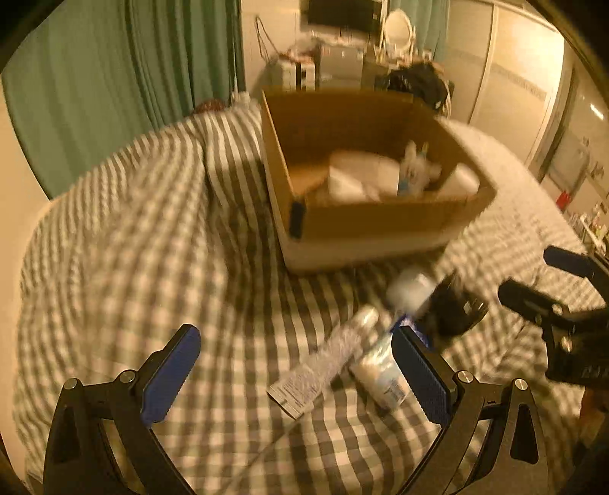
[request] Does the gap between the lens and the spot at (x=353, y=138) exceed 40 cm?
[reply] no
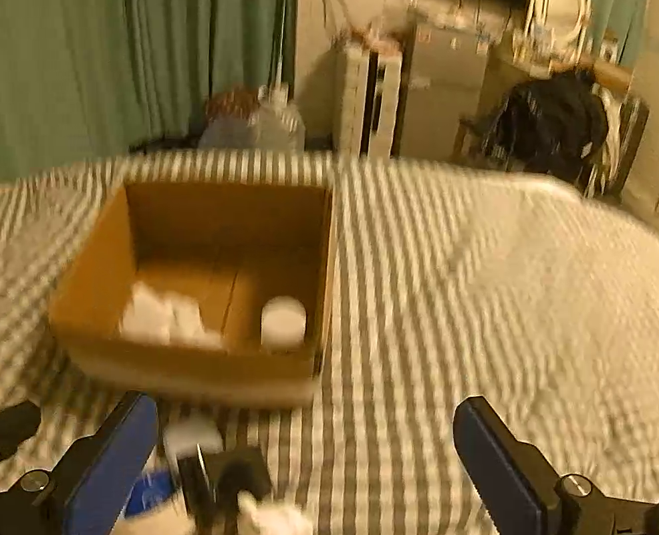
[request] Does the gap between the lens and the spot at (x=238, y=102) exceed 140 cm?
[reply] yes
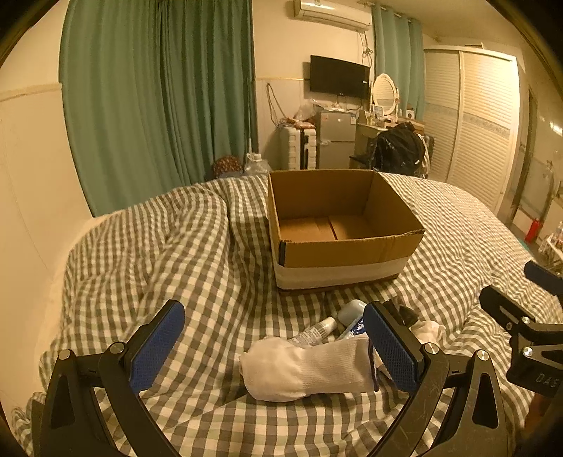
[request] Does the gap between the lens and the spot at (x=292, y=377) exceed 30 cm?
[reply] no
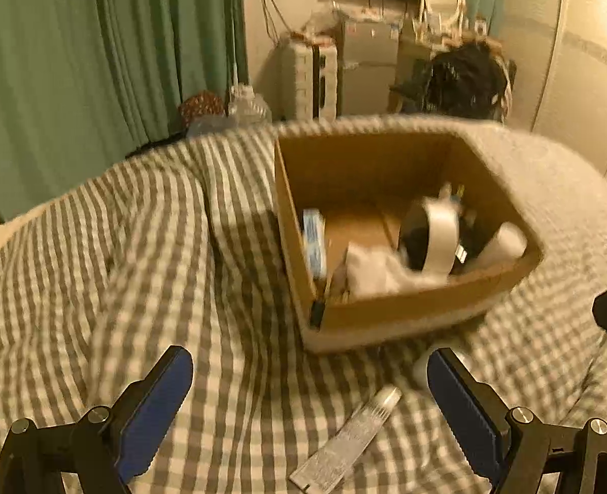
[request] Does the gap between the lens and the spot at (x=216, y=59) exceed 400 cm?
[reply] no
